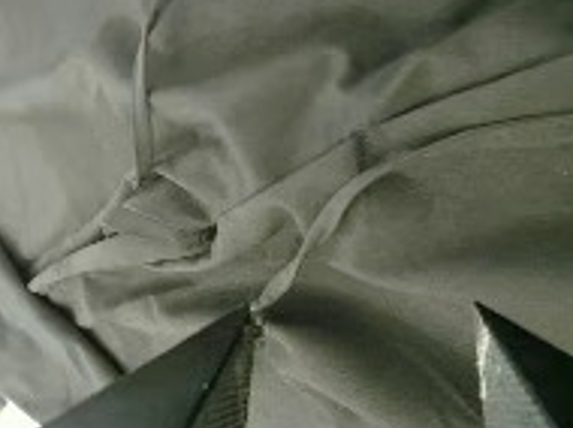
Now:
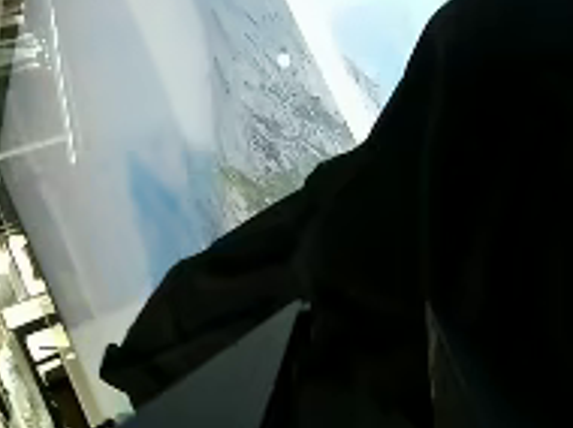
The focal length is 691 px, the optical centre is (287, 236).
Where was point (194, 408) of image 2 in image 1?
on the gripper
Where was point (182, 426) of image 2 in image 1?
on the gripper
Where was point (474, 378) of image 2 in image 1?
on the gripper
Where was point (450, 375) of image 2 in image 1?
on the gripper
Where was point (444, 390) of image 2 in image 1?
on the gripper
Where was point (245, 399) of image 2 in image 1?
on the gripper
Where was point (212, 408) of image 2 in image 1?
on the gripper
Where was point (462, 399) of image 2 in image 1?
on the gripper
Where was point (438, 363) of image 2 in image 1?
on the gripper
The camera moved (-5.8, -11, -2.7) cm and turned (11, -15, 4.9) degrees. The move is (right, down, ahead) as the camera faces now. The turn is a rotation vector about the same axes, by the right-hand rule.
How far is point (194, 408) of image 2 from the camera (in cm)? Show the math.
Match in image 1: it moves with the camera, so can't triangulate
Depth ≈ 11.2 cm
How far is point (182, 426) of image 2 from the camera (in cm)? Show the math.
Match in image 1: it moves with the camera, so can't triangulate
Depth ≈ 10.6 cm
